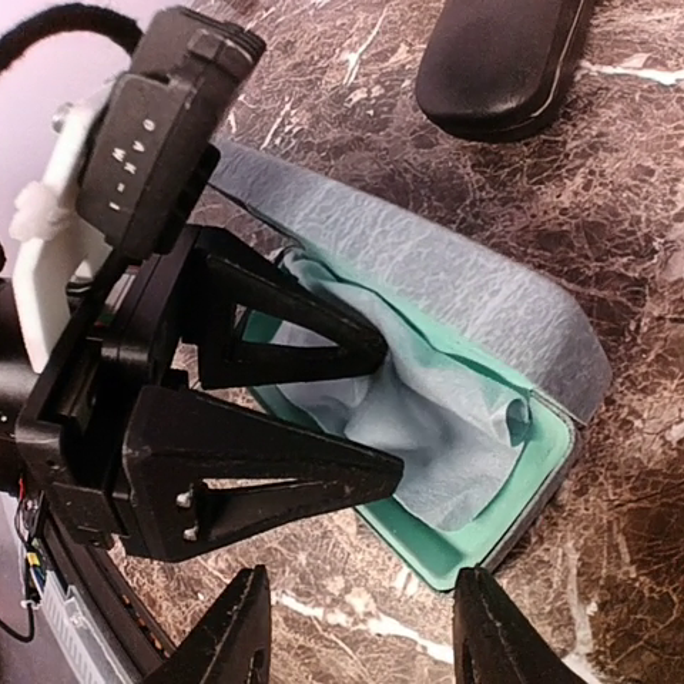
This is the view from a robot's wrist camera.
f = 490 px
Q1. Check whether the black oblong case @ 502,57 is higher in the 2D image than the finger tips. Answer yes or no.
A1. Yes.

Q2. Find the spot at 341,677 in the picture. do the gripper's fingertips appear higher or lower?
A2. In the picture, the gripper's fingertips appear higher than the spot at 341,677.

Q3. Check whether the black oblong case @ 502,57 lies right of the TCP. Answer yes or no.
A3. yes

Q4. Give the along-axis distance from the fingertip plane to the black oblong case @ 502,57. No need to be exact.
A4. Estimated 5 in.

